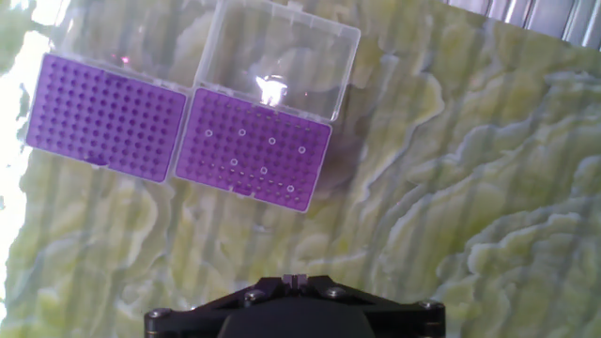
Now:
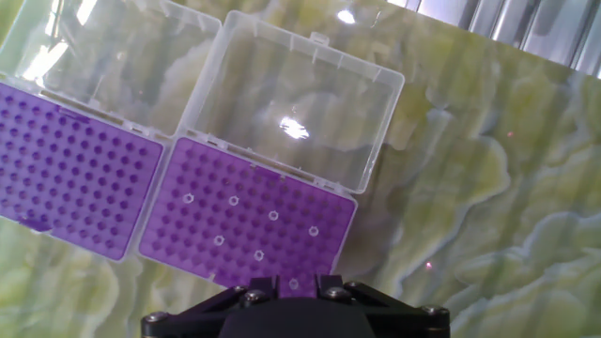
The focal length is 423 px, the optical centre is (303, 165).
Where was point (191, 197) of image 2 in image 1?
[210, 132]
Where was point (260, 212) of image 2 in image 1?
[262, 139]
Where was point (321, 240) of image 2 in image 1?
[308, 156]
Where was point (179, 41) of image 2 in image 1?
[186, 14]
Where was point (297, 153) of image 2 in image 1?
[285, 95]
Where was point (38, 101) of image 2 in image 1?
[87, 69]
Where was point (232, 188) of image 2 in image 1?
[239, 123]
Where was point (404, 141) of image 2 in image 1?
[364, 81]
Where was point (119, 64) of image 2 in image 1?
[141, 36]
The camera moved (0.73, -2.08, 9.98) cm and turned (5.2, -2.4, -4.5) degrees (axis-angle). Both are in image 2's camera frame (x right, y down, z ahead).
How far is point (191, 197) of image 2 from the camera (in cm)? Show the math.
Same point in image 1: (210, 132)
Lens distortion: small
Without the rotation = (210, 132) rotated by (-5.2, 2.4, 4.5) degrees = (230, 164)
Disparity in x = 230 − 191 = 39 px
Pixels from centre = 230 − 303 = -73 px
Depth = (focal length × move right − pixels from centre × move ahead) / disparity = (423 × 0.73 − (-73) × 9.98) / 39 = (308.79 − (-728.54)) / 39 = 1037.33 / 39 = 26.6 cm
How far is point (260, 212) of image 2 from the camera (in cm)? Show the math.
Same point in image 1: (262, 139)
Lens distortion: small
Without the rotation = (262, 139) rotated by (-5.2, 2.4, 4.5) degrees = (281, 175)
Disparity in y = 175 − 212 = -37 px
Pixels from centre = 175 − 165 = 10 px
Depth = (focal length × move down − pixels from centre × move ahead) / disparity = (423 × (-2.08) − 10 × 9.98) / (-37) = (-879.84 − 99.8) / (-37) = -979.64 / (-37) = 26.5 cm
